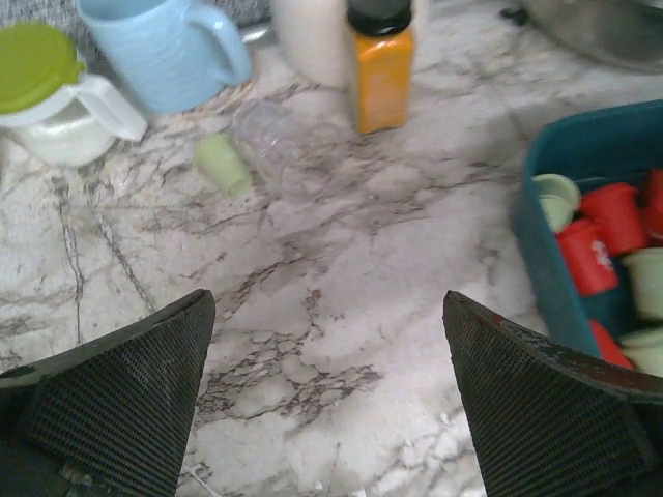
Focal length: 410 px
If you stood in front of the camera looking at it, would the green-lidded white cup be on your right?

yes

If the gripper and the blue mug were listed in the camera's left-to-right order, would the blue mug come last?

no

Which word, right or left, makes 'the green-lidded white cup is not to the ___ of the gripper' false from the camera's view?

left

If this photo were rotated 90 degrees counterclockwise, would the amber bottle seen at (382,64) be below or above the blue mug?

above

